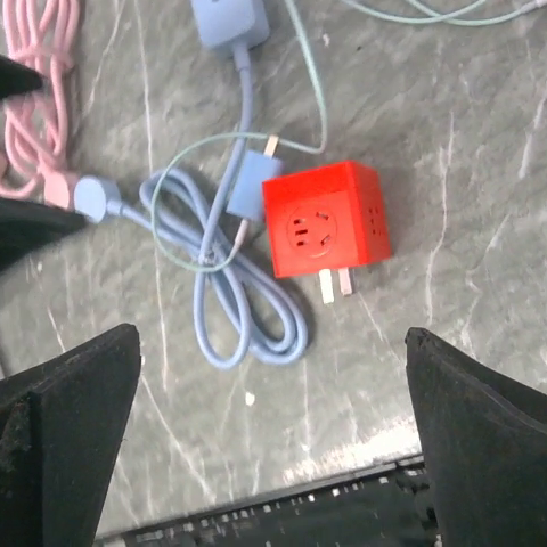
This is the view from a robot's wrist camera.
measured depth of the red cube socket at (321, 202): 28.1 cm
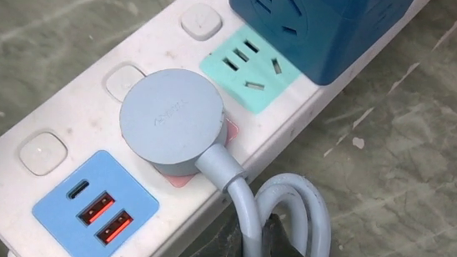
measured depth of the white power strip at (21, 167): 13.4 cm
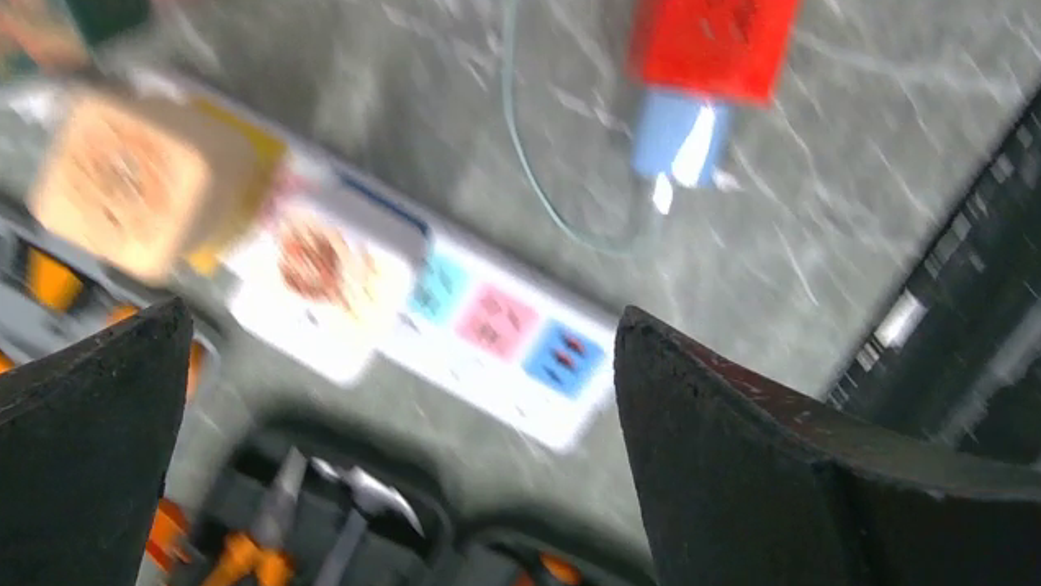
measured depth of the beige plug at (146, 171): 25.4 cm
